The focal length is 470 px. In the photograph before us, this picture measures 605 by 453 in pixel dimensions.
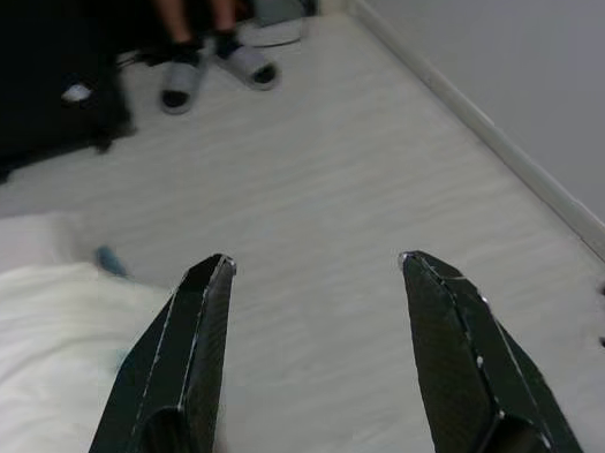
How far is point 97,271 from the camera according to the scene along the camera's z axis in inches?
23.21

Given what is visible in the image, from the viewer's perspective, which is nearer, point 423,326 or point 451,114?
point 423,326

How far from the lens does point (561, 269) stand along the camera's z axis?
964 millimetres

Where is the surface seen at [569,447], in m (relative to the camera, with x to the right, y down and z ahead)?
(0.036, 0.030, 0.064)

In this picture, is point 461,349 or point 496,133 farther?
point 496,133

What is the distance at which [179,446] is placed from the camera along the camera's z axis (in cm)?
7.2

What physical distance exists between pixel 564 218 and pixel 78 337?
975 millimetres

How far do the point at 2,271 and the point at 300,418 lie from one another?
550 millimetres

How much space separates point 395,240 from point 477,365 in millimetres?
978

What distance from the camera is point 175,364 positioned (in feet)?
0.24

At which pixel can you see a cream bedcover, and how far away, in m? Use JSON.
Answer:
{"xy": [19, 371], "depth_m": 0.451}

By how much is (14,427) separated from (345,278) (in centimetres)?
67.2

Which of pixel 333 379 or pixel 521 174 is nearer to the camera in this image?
pixel 333 379

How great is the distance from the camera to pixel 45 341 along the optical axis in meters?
0.48

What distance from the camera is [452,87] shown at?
1.23 meters

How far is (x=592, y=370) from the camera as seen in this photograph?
854 mm

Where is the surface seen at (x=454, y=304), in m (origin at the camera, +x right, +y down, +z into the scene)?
(0.027, 0.014, 0.085)

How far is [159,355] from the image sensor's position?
7.5 centimetres
